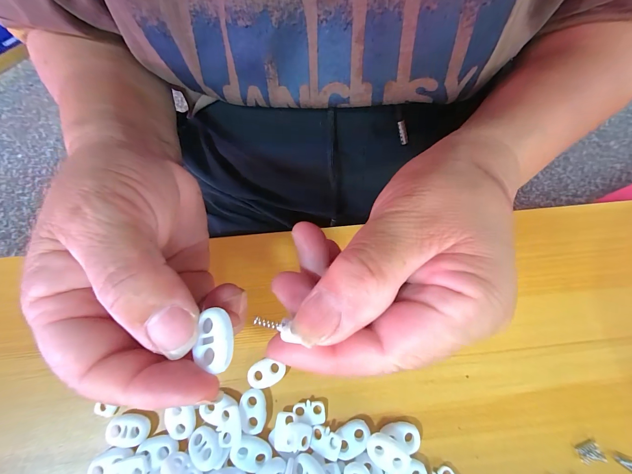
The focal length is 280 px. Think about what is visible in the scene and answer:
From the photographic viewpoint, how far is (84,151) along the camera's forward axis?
0.121 meters

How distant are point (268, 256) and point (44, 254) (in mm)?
112

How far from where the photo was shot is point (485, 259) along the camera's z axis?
3.58 inches

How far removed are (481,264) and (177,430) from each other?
174mm

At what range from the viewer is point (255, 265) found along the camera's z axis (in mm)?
187

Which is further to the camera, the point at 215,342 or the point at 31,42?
the point at 31,42

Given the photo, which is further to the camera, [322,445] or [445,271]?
[322,445]

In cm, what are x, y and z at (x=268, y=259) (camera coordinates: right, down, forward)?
(-3.3, 1.6, 19.0)

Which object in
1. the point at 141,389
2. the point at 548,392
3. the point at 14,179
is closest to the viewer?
the point at 141,389

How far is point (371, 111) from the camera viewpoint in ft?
0.653

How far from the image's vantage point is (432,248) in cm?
9.3

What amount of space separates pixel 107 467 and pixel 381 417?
0.148 meters

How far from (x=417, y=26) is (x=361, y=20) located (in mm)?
30

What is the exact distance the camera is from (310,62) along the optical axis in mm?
168

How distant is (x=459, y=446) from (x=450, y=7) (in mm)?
230

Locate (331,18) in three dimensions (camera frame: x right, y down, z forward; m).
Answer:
(0.009, -0.123, 0.154)

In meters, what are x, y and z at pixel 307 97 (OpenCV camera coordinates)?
(-0.005, -0.090, 0.179)

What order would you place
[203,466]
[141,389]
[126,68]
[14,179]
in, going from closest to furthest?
[141,389], [203,466], [126,68], [14,179]

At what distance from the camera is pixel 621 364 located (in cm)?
16.7

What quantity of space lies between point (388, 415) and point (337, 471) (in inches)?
1.54

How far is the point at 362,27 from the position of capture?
15.3cm

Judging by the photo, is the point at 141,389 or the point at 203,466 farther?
the point at 203,466

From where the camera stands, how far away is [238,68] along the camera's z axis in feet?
0.564
